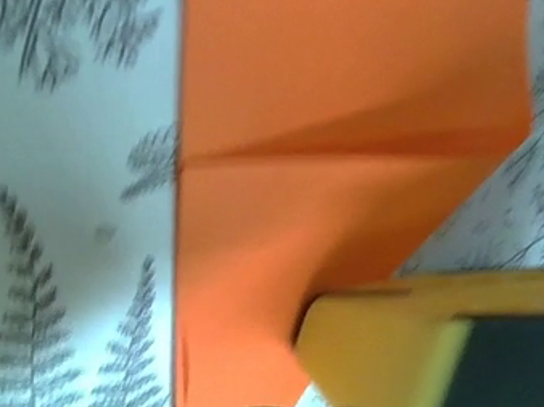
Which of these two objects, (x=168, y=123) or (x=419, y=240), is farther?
(x=419, y=240)

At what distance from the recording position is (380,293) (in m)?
0.136

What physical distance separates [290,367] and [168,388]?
3.2cm

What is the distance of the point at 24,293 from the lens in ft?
0.317

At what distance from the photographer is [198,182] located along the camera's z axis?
11.0 cm

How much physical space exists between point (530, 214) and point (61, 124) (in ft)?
0.499

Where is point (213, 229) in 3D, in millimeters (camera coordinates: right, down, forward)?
(-11, 5, 116)

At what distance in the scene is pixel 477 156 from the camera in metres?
0.157

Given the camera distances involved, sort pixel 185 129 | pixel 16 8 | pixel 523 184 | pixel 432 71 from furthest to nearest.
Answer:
pixel 523 184 > pixel 432 71 > pixel 185 129 > pixel 16 8

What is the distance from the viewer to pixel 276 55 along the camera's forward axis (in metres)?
0.113

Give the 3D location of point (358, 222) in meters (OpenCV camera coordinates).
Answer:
(0.019, 0.004, 0.139)

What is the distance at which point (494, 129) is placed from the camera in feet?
0.529

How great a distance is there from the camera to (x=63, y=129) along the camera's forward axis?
0.093 m

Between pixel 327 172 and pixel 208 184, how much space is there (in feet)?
0.091

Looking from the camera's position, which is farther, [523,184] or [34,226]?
[523,184]

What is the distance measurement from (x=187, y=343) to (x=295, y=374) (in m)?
0.034

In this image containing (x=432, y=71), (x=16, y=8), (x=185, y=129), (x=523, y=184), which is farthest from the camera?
(x=523, y=184)

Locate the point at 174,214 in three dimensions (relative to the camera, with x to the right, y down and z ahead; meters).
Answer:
(-0.017, 0.002, 0.109)

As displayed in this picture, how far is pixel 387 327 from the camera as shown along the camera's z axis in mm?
117

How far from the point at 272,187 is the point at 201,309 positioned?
0.027 metres

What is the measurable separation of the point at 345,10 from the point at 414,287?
0.207 ft

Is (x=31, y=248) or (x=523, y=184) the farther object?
(x=523, y=184)

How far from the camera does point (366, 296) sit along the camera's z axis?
13.2cm
